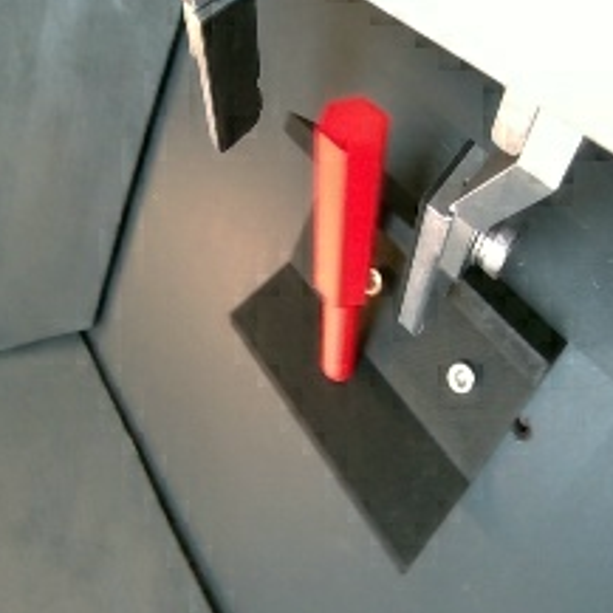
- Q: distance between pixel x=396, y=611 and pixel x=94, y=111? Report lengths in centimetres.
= 30.3
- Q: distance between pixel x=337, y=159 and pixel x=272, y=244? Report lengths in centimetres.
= 12.9
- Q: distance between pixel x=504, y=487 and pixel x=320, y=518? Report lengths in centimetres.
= 9.9
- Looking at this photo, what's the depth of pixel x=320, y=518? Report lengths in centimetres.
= 24.2
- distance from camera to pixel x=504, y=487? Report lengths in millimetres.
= 186
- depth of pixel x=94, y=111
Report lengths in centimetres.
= 30.4
